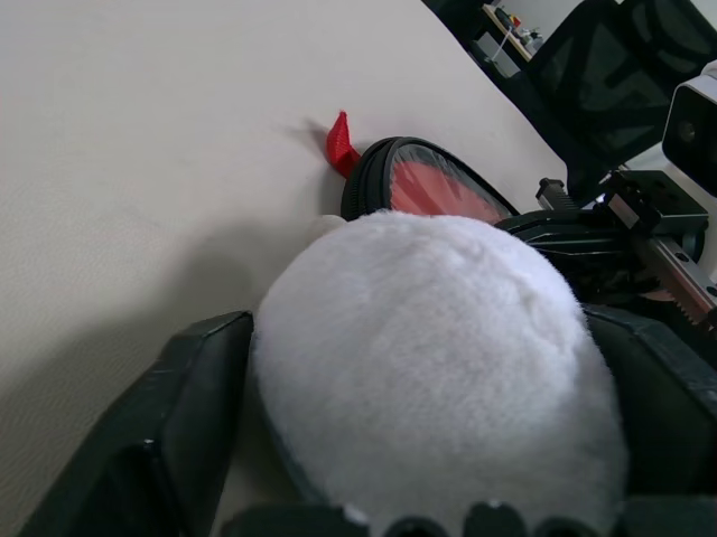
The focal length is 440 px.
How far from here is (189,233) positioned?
4.80 inches

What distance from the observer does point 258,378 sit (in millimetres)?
87

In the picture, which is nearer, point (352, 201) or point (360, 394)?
point (360, 394)

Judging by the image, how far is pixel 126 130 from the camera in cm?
12.6

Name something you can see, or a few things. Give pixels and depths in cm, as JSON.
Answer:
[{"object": "white plush", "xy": [437, 370], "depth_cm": 7.0}]

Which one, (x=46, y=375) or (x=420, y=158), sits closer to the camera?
(x=46, y=375)

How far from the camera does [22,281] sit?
0.285 feet

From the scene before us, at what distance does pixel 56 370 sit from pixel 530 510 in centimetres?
8.6

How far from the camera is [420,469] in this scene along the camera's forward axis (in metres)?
0.067

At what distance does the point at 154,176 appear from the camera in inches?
4.89

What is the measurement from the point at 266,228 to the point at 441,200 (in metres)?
0.105

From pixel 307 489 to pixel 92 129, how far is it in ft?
0.353

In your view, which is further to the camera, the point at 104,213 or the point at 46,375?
the point at 104,213

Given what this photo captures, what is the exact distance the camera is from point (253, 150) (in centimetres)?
16.4

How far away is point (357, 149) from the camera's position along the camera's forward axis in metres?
0.223

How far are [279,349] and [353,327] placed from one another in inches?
0.63

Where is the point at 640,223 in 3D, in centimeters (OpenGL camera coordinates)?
(11.8, 2.0, -18.3)

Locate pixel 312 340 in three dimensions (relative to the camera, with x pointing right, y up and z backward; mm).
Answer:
(-8, -12, -79)
